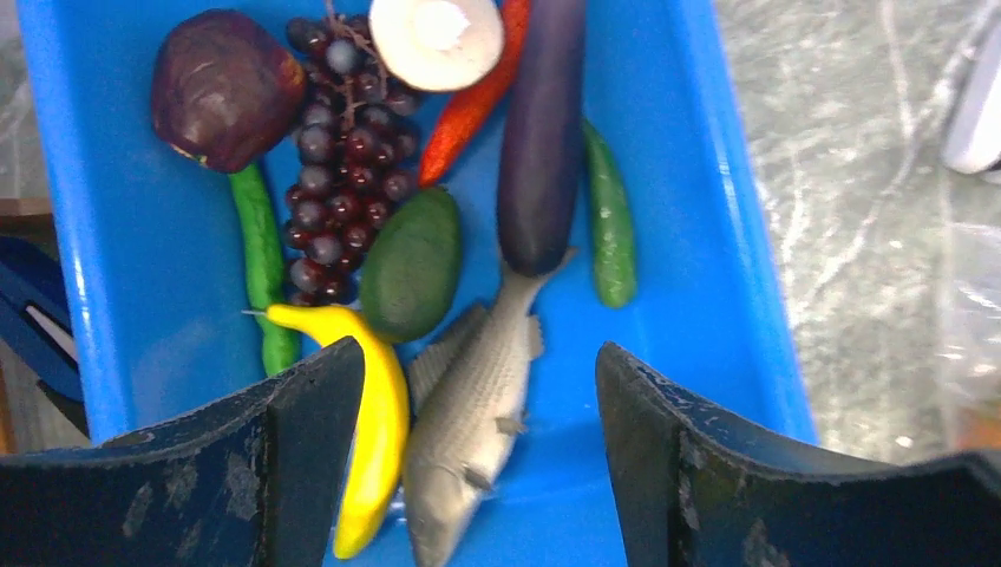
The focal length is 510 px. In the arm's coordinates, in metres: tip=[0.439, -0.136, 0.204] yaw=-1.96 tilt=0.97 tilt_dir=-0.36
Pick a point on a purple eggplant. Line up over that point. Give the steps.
Purple eggplant: at (543, 135)
Spot straight below the gripper: (499, 336)
Offset right in the picture ≈ 0.026 m
Offset up in the picture ≈ 0.116 m
Picture right, in the arm's axes = (cos(yaw), sin(yaw)) = (cos(-1.96), sin(-1.96)) = (-0.379, -0.925)
Picture up, in the arm's axes = (-sin(yaw), cos(yaw)) = (0.925, -0.379)
Move = offset right * picture right + offset up * picture up = 0.026 * (-0.379, -0.925) + 0.116 * (0.925, -0.379) = (0.097, -0.068) m
New position = tip + move = (0.439, -0.136) + (0.097, -0.068) = (0.536, -0.204) m
Length of the move = sqrt(0.097^2 + (-0.068)^2) = 0.118 m
Lined up already (within 0.02 m)? 0.118 >= 0.02, so no
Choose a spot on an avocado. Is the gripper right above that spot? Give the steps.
Avocado: at (407, 284)
Spot straight below the gripper: (499, 336)
Offset right in the picture ≈ -0.051 m
Offset up in the picture ≈ 0.030 m
Picture right, in the arm's axes = (cos(yaw), sin(yaw)) = (cos(-1.96), sin(-1.96)) = (-0.379, -0.925)
Picture up, in the arm's axes = (-sin(yaw), cos(yaw)) = (0.925, -0.379)
Move = offset right * picture right + offset up * picture up = -0.051 * (-0.379, -0.925) + 0.030 * (0.925, -0.379) = (0.047, 0.036) m
New position = tip + move = (0.439, -0.136) + (0.047, 0.036) = (0.486, -0.100) m
Length of the move = sqrt(0.047^2 + 0.036^2) = 0.059 m
Lined up (within 0.02 m)? 0.059 >= 0.02, so no
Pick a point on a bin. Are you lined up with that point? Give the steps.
Bin: at (168, 341)
Spot straight below the gripper: (499, 336)
Offset right in the picture ≈ -0.167 m
Offset up in the picture ≈ -0.004 m
Picture right, in the arm's axes = (cos(yaw), sin(yaw)) = (cos(-1.96), sin(-1.96)) = (-0.379, -0.925)
Picture up, in the arm's axes = (-sin(yaw), cos(yaw)) = (0.925, -0.379)
Move = offset right * picture right + offset up * picture up = -0.167 * (-0.379, -0.925) + (-0.004) * (0.925, -0.379) = (0.060, 0.156) m
New position = tip + move = (0.439, -0.136) + (0.060, 0.156) = (0.499, 0.020) m
Length of the move = sqrt(0.060^2 + 0.156^2) = 0.167 m
Lined up (within 0.02 m)? 0.167 >= 0.02, so no
